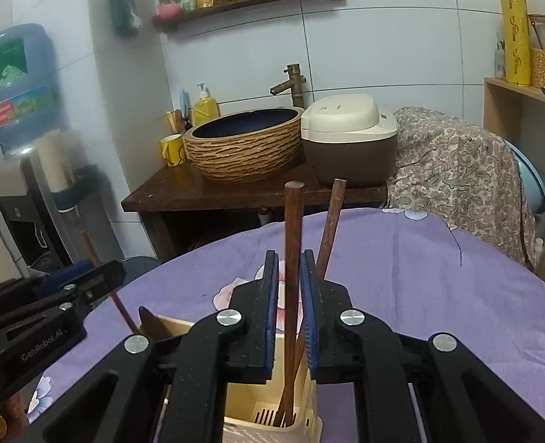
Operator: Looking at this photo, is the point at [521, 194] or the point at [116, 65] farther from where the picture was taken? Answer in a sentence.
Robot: Of the point at [521, 194] and the point at [116, 65], the camera is farther from the point at [116, 65].
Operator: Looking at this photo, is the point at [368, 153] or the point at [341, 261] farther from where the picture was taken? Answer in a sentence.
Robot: Of the point at [368, 153] and the point at [341, 261], the camera is farther from the point at [368, 153].
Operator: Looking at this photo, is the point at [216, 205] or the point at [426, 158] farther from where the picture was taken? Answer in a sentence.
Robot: Of the point at [216, 205] and the point at [426, 158], the camera is farther from the point at [216, 205].
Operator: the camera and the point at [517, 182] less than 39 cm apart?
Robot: Nope
